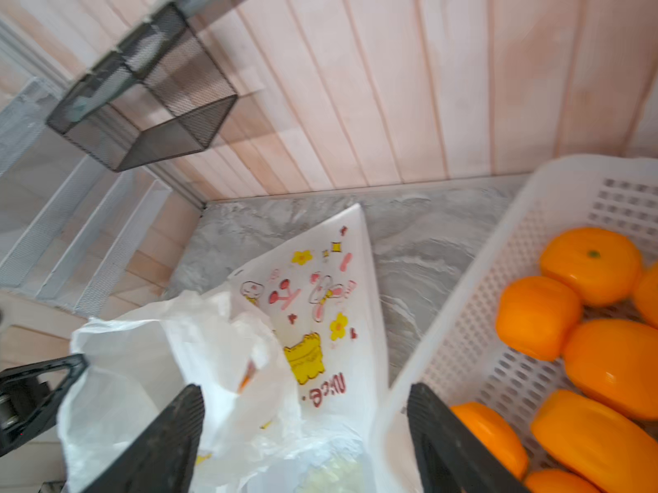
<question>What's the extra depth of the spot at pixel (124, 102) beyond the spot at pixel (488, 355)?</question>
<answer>21.8 centimetres.</answer>
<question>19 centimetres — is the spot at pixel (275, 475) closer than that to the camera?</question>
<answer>No.</answer>
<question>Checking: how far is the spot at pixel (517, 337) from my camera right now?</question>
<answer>28.7 centimetres.</answer>
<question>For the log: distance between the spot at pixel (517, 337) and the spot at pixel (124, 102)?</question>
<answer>77.6 centimetres.</answer>
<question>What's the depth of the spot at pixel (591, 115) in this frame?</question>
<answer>35.6 centimetres.</answer>
